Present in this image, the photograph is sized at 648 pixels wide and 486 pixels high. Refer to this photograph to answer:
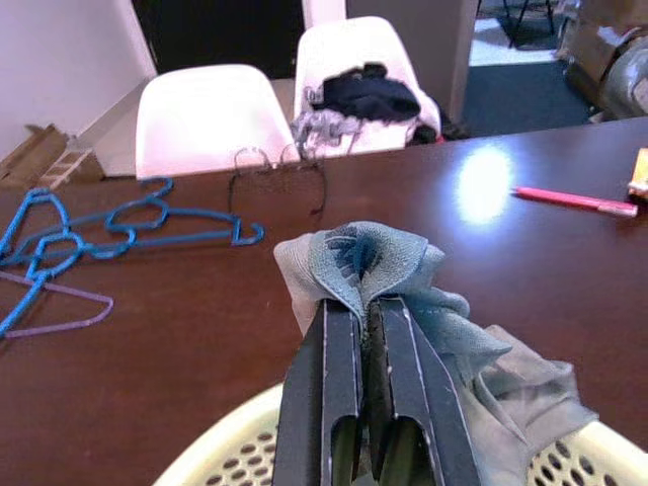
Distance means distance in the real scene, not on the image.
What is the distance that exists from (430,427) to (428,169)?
55.0 cm

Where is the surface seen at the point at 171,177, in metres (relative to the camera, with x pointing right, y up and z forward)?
(-0.234, 0.097, 0.642)

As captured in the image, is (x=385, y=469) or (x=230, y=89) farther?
(x=230, y=89)

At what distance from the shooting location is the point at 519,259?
0.442 m

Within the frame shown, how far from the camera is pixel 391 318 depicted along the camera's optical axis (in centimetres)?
8.8

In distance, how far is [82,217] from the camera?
22.80 inches

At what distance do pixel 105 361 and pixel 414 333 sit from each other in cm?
40.3

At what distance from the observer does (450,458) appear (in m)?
0.064

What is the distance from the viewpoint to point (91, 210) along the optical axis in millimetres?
592

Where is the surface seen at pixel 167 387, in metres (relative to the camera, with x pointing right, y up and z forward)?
(-0.140, -0.132, 0.374)

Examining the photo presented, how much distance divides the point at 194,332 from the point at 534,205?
16.50 inches

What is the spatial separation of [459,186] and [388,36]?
682mm

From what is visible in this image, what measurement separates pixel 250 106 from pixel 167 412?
0.570 metres

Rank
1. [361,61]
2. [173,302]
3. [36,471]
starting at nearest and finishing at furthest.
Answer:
[36,471] → [173,302] → [361,61]

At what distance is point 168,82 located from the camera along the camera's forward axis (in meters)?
0.759

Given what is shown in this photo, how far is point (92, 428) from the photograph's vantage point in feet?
1.150

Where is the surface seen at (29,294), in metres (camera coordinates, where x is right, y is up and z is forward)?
(-0.328, -0.060, 0.466)

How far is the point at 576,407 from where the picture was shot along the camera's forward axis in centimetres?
21.3

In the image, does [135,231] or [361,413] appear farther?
[135,231]

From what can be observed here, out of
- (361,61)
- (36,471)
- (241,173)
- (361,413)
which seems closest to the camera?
(361,413)

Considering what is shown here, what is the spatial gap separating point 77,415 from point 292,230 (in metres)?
0.288

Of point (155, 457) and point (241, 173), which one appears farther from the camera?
point (241, 173)

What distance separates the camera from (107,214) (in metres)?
0.582
